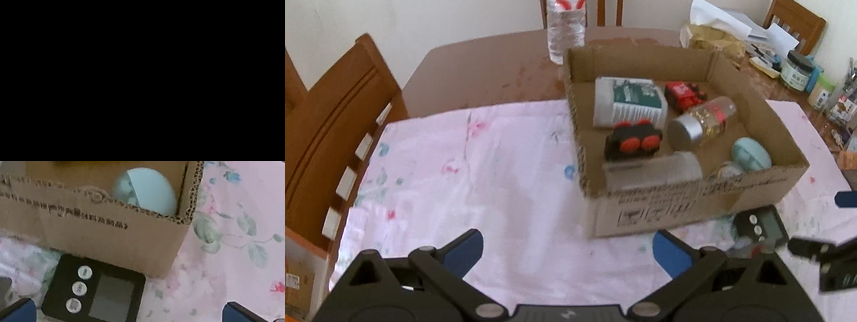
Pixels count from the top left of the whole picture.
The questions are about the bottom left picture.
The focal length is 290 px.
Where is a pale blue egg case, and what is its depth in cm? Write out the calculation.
Location: (144, 190)
Endpoints: (116, 178), (176, 198)
Span in pixels = sqrt((176 - 116)^2 + (198 - 178)^2) = 63 px
Actual span ≈ 5.2 cm
Distance = focal length * actual span / span in pixels = 290 * 5.2 / 63 = 23.9 cm
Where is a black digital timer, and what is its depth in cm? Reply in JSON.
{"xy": [97, 300], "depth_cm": 20.6}
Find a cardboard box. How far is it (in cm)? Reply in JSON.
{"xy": [78, 217], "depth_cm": 18.4}
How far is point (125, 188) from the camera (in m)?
0.233
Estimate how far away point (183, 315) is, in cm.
21.3
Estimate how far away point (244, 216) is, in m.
0.274
